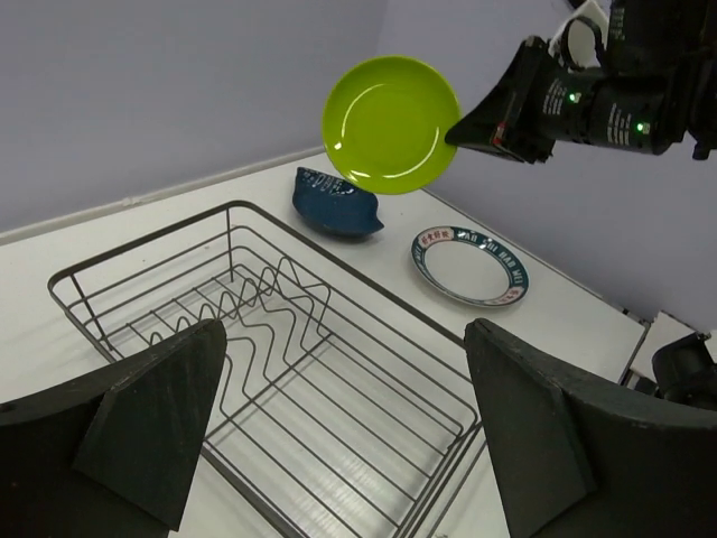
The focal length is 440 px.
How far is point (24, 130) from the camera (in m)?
0.546
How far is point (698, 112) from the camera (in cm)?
30.3
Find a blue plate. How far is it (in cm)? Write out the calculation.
Location: (337, 207)
Edges: (293, 193), (378, 219)
Apparent size = √((378 - 293)² + (219 - 193)²) = 89 px
Physical size ≈ 15.2 cm
Distance from the camera = focal length · physical size / apparent size = 440 · 15.2 / 89 = 75.1 cm
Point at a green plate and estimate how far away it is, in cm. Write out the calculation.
Location: (392, 109)
Edges: (391, 56), (391, 193)
Apparent size = 193 - 56 = 137 px
Physical size ≈ 14.3 cm
Distance from the camera = focal length · physical size / apparent size = 440 · 14.3 / 137 = 45.9 cm
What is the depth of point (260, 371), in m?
0.503
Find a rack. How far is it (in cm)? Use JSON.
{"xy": [344, 428], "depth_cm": 46.5}
